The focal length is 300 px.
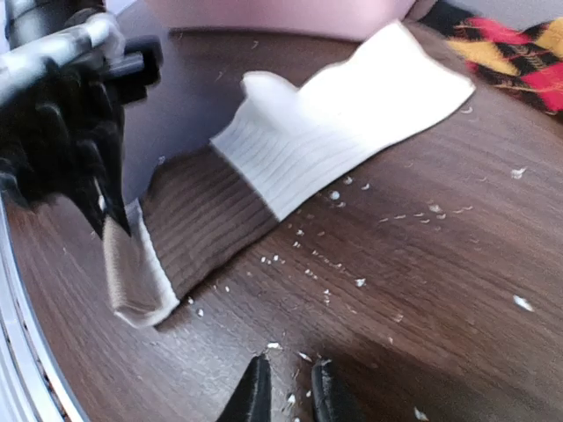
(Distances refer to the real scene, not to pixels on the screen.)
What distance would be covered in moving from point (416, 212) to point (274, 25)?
8.09 inches

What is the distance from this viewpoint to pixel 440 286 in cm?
11.2

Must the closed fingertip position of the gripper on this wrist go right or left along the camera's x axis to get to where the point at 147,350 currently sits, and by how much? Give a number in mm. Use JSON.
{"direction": "left", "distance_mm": 73}

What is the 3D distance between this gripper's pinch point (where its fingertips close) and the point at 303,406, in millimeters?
29

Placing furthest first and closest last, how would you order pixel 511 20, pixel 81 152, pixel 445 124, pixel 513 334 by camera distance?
pixel 511 20, pixel 445 124, pixel 81 152, pixel 513 334

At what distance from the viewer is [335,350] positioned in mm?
112

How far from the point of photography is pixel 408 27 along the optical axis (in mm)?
190

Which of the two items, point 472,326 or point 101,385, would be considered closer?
point 472,326

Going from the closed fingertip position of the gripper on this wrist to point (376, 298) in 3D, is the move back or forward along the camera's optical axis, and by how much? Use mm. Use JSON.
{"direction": "forward", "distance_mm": 26}

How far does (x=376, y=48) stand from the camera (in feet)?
0.584

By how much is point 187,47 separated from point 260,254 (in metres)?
0.248

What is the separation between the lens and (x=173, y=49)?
28.0 centimetres

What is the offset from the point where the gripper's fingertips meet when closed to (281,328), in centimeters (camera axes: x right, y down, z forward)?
(-0.4, -0.3, 3.0)

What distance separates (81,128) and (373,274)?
0.483ft

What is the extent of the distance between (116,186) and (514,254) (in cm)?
19.8

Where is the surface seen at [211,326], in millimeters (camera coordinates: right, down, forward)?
(-35, 55, 130)

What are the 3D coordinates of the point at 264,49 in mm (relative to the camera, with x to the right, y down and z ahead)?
(-18, -135, 228)

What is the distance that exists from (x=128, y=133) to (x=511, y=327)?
0.285 metres

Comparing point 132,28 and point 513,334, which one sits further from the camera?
point 132,28

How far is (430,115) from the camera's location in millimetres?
154

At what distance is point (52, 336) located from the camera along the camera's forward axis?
0.148 m

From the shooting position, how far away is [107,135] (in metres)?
0.120

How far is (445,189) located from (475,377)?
88 mm

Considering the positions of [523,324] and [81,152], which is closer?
[523,324]

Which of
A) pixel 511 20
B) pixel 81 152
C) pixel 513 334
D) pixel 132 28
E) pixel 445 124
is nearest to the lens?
pixel 513 334

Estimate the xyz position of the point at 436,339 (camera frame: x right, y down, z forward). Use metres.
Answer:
(0.061, 0.053, 0.103)

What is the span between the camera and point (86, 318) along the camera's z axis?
0.487ft
